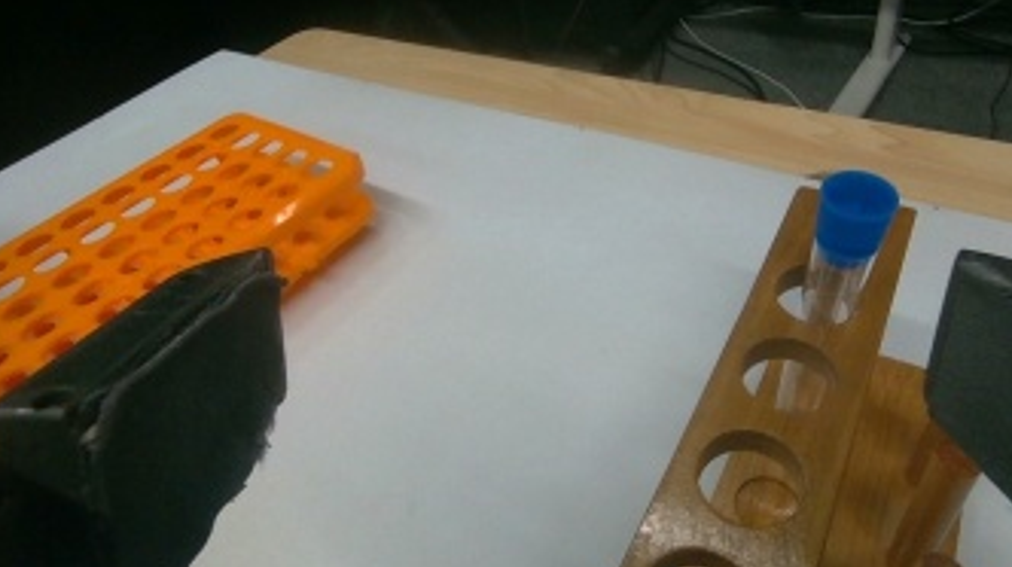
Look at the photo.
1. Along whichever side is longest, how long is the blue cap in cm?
~2.1 centimetres
